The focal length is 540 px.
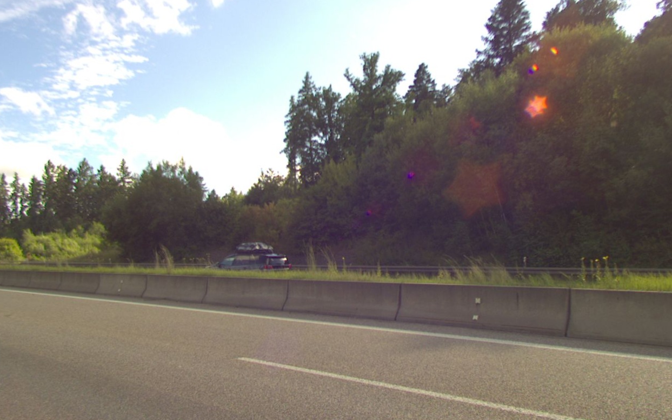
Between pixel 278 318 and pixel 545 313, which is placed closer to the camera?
pixel 545 313

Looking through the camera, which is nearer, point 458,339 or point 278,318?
point 458,339

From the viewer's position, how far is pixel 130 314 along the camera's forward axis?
13597 mm

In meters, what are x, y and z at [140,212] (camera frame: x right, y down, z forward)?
(-21.07, 0.25, 57.58)

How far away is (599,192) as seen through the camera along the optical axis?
96.4 ft

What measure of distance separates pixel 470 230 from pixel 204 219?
31.0 meters

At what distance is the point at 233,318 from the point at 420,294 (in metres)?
4.37

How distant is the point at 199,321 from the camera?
11.9 m

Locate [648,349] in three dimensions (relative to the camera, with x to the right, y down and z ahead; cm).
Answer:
(462, 201, 805)

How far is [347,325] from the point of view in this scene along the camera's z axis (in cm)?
1105

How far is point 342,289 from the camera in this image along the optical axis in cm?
1274

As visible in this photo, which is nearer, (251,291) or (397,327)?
(397,327)

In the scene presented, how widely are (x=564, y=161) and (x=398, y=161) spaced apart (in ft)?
38.6

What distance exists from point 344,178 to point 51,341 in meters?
37.2

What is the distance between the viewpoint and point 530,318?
9759 mm

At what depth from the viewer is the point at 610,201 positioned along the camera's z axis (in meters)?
31.7

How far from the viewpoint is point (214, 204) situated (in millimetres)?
57564

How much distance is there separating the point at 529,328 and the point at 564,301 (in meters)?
0.76

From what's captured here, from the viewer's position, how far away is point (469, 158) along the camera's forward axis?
3312cm

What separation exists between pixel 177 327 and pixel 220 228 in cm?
4587

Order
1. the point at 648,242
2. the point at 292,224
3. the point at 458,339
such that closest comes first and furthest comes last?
the point at 458,339
the point at 648,242
the point at 292,224

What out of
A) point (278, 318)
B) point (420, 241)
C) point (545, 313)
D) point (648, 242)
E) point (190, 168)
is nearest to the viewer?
point (545, 313)

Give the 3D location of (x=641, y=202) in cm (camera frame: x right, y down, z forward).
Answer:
(1729, -38, 3139)
